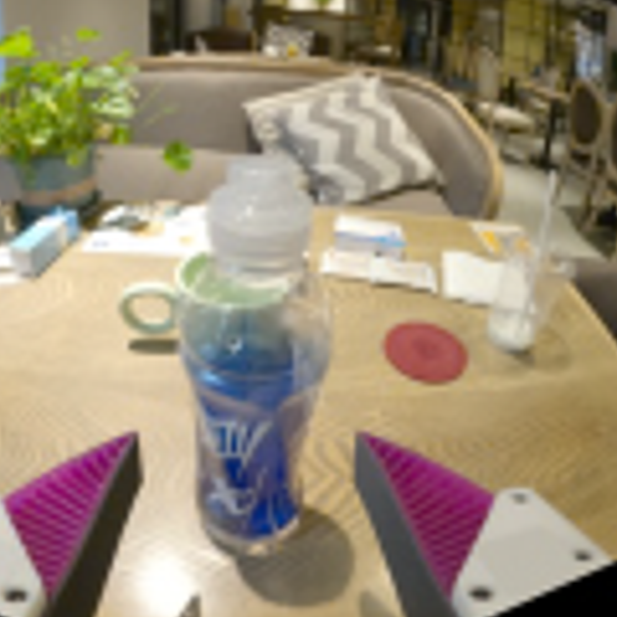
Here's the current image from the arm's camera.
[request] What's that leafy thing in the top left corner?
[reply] It's a green plant in a pot.
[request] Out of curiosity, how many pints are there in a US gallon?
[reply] 8 pints
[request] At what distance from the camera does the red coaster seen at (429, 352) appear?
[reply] It's 46cm away.
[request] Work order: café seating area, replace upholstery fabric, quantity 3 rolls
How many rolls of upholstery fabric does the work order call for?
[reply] The work order calls for 3 rolls.
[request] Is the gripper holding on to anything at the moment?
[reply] No, nothing
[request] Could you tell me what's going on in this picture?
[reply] A gripper with two magenta-faced fingers is open in front of a clear and blue bottle on a wooden table, with a mug, a glass, a plant and a cushioned sofa beyond it.
